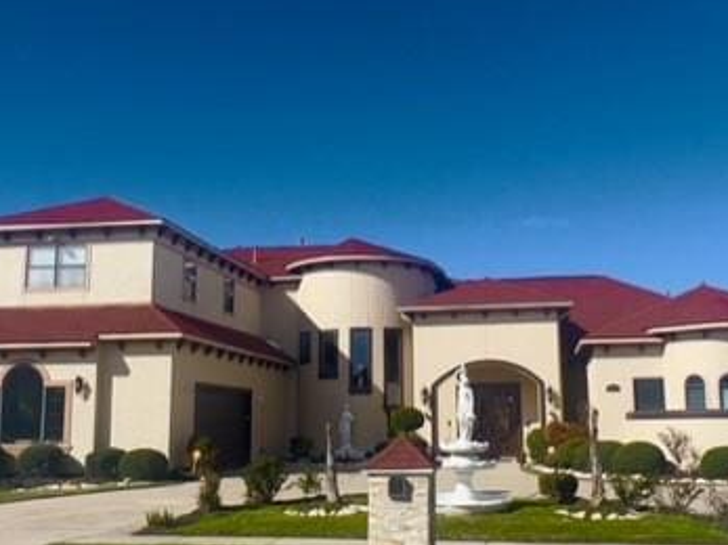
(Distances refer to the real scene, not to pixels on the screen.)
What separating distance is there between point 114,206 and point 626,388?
53.4ft

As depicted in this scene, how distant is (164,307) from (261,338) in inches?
264

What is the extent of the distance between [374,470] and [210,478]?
201 inches

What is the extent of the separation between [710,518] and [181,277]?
58.0 ft

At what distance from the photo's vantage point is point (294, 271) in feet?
107

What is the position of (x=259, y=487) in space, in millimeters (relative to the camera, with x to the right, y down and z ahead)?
(-1793, 3689, 15332)

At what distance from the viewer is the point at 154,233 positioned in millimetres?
25089

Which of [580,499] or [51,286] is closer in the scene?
[580,499]

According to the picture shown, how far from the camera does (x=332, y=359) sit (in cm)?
3110

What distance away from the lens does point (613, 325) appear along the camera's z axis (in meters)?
27.7

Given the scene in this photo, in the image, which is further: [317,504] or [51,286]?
[51,286]

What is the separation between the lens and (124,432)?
75.2 feet

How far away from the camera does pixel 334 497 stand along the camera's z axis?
15.1 m

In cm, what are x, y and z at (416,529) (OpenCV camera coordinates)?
(59, 289, 999)

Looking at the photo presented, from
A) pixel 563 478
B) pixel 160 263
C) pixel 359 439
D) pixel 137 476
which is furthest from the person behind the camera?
pixel 359 439

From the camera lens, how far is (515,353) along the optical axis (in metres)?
28.5

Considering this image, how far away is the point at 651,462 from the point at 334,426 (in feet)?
40.3

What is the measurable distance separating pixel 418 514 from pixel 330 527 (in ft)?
10.1

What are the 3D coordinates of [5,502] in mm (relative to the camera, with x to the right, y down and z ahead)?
(-6972, 4473, 17608)

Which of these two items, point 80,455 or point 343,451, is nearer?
point 80,455

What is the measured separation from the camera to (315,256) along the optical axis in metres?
32.9

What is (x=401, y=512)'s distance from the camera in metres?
10.1

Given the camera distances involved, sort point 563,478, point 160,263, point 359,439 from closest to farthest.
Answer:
1. point 563,478
2. point 160,263
3. point 359,439
